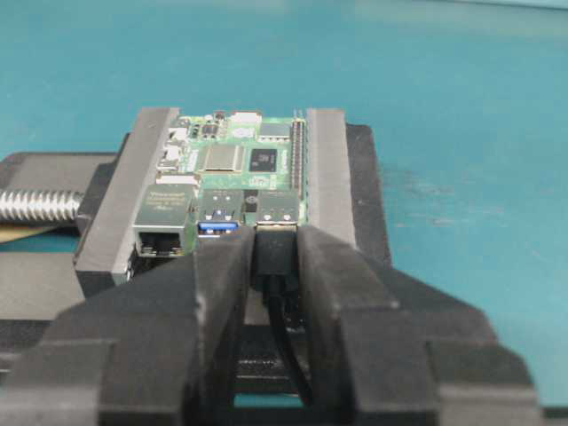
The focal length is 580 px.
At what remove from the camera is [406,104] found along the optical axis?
36.5 cm

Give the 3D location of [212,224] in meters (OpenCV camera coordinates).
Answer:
(-0.021, 0.001, 0.176)

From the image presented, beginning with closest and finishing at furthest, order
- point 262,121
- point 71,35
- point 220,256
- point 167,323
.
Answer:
1. point 167,323
2. point 220,256
3. point 262,121
4. point 71,35

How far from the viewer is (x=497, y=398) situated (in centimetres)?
6.5

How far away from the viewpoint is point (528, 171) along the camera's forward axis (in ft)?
1.019

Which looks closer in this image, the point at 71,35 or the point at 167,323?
the point at 167,323

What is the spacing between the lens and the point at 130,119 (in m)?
0.355

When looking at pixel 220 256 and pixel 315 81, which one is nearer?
pixel 220 256

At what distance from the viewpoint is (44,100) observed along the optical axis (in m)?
0.375

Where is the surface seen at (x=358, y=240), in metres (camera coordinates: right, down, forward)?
(0.027, 0.007, 0.201)

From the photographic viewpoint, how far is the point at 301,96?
0.374 metres

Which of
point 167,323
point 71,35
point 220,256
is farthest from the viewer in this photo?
point 71,35

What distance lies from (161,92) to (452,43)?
21.8 centimetres

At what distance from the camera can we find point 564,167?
31.3 cm

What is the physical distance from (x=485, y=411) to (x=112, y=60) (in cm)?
40.5

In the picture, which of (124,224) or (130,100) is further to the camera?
(130,100)

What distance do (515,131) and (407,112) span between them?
0.209ft

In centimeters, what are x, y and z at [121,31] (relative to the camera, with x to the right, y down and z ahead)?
(-12.5, -14.9, 45.4)

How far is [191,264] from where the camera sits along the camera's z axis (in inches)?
4.32

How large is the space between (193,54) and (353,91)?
12.5cm

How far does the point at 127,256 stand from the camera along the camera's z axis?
0.187 metres

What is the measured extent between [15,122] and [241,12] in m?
0.212

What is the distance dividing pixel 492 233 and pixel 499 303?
4.4cm
